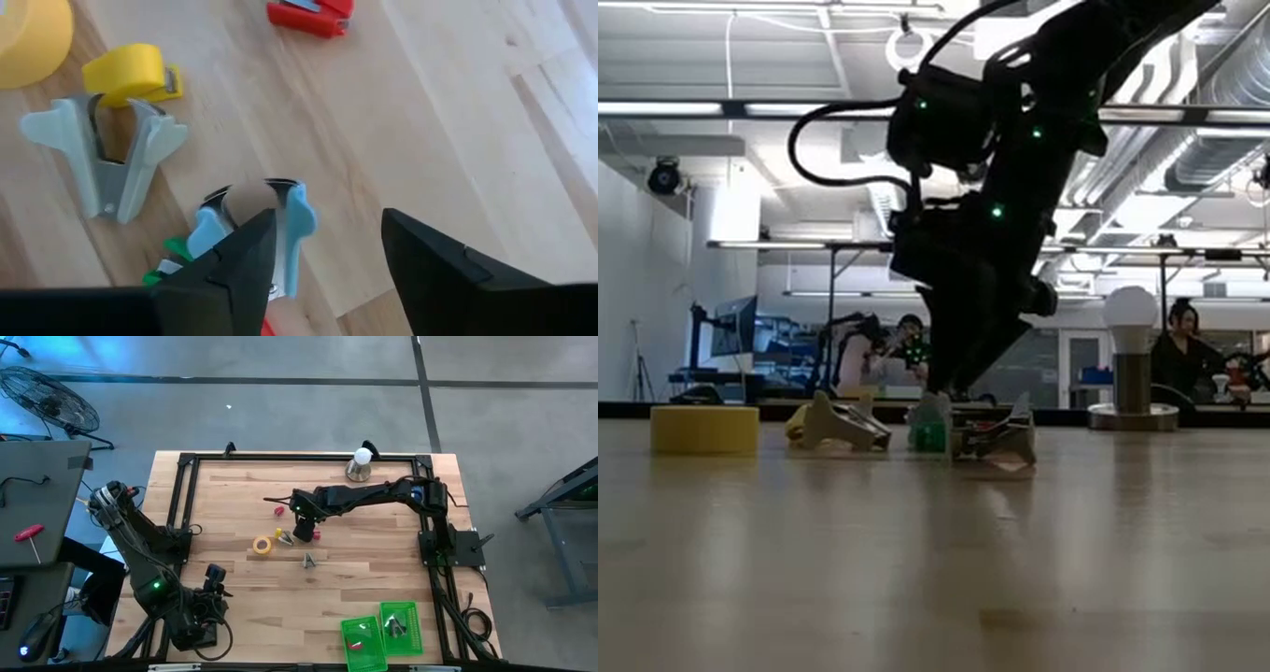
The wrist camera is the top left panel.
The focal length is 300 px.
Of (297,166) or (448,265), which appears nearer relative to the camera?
(448,265)

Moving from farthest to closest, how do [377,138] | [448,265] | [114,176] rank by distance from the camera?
[377,138] > [114,176] > [448,265]

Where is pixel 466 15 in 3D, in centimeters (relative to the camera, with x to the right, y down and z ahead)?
(8.5, -8.1, 15.9)

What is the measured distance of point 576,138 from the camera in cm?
15.8

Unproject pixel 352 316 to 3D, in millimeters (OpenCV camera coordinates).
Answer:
(23, 73, 146)

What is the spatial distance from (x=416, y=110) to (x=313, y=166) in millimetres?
61

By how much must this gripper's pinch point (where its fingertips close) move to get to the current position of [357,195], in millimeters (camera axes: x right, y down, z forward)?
(15, -5, 41)

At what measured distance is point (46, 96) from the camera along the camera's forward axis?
146 millimetres

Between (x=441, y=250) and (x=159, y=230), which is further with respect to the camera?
(x=159, y=230)

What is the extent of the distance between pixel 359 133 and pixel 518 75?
9.1 centimetres

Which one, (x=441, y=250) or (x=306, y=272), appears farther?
(x=306, y=272)

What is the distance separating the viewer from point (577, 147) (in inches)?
6.20

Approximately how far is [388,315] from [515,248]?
0.07 metres

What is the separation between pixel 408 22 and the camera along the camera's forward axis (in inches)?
6.19

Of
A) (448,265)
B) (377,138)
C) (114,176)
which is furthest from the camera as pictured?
(377,138)

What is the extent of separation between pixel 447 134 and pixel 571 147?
0.221 ft

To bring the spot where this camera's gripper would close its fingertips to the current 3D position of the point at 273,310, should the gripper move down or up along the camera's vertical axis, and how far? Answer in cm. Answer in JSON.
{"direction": "down", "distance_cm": 5.0}

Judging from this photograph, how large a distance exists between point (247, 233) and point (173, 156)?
0.273ft

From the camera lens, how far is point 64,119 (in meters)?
0.12

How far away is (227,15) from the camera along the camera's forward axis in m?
0.15

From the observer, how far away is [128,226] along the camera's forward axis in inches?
5.67

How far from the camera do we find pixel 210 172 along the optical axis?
0.484ft

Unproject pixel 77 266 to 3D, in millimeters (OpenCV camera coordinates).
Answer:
(-108, 47, 141)

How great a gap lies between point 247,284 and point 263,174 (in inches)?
3.25

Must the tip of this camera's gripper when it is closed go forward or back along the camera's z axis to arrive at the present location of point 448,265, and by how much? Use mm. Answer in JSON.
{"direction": "back", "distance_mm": 43}

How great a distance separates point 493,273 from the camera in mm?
61

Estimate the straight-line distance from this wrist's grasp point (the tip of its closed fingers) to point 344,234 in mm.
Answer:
43
